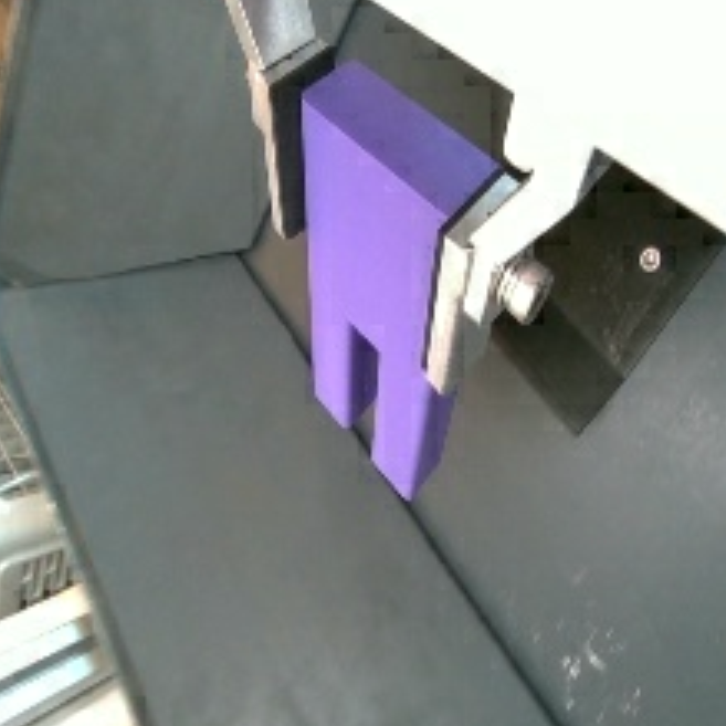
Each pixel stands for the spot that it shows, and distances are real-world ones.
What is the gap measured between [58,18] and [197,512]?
0.980 feet

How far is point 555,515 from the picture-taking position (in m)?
0.32

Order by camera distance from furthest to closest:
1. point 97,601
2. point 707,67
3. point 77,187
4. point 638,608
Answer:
point 77,187 → point 97,601 → point 638,608 → point 707,67

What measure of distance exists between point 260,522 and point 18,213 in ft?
0.99

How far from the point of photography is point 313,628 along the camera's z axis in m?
0.34

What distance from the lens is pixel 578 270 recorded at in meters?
0.30

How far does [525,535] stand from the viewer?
33.4cm

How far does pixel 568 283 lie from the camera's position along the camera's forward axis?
0.31 meters

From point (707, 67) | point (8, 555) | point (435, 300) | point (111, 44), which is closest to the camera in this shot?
point (707, 67)

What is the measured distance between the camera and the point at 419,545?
1.193ft

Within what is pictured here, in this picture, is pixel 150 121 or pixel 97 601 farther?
pixel 150 121

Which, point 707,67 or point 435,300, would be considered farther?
point 435,300

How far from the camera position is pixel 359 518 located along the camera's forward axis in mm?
372

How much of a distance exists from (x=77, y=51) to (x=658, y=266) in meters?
0.42

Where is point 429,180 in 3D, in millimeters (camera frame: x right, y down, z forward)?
(15, -32, 121)

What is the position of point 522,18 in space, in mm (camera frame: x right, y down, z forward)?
(22, -36, 73)

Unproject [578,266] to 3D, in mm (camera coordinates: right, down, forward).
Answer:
(125, -42, 304)

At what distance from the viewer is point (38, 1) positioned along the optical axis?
1.252 feet

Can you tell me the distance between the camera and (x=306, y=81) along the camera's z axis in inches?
5.40

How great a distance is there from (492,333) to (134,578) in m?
0.28

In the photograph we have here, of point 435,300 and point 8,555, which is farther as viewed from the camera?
point 8,555

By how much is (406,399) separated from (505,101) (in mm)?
225

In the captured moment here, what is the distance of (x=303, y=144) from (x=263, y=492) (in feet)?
0.89
